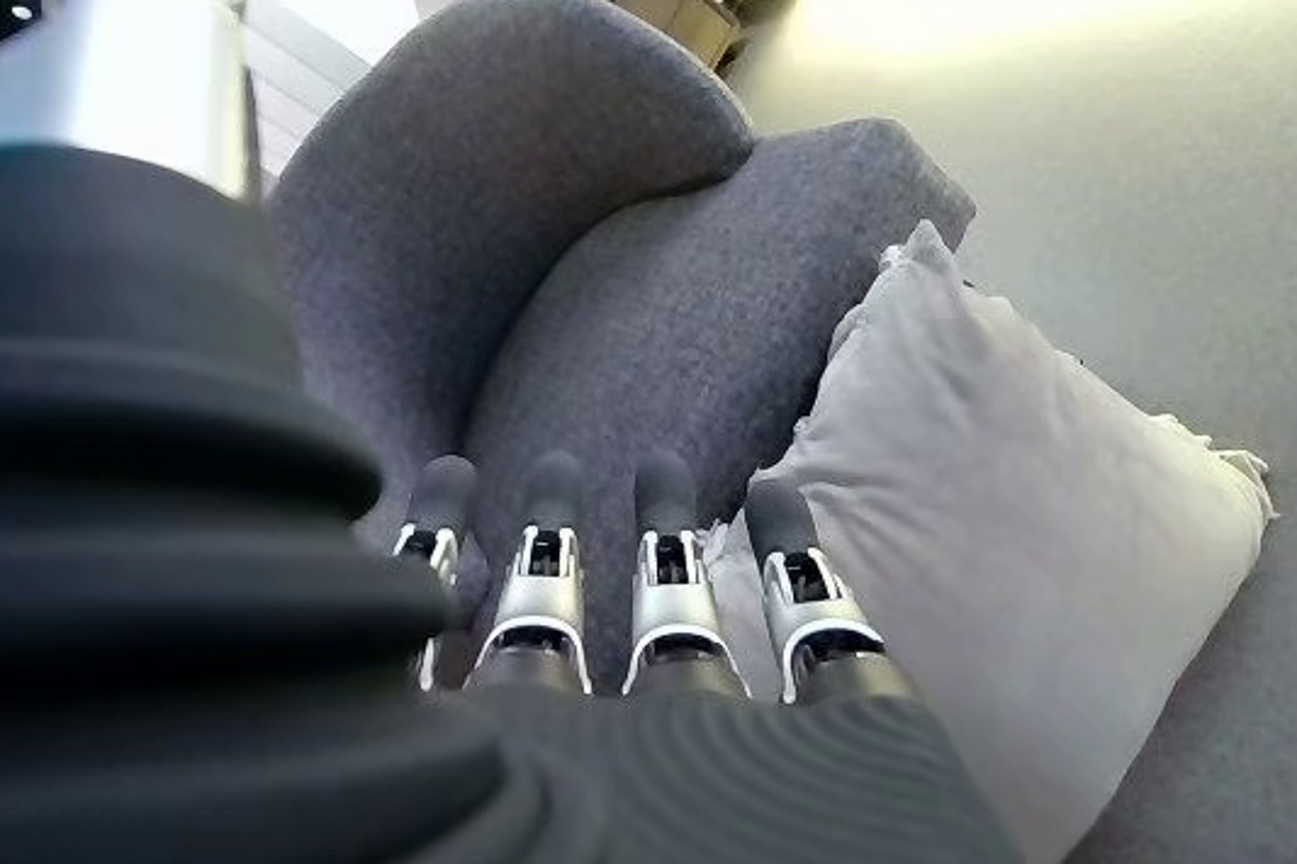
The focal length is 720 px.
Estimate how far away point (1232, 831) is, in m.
0.484
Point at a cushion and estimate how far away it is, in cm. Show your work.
Position in the image: (1045, 546)
Opposite edges: (803, 419), (1174, 682)
Apparent size = √((1174 − 803)² + (682 − 419)²) = 455 px
Physical size ≈ 34.4 cm
Distance = focal length × physical size ÷ apparent size = 720 × 34.4 ÷ 455 = 54.4 cm
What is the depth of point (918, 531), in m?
0.495
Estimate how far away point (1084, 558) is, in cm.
50.5
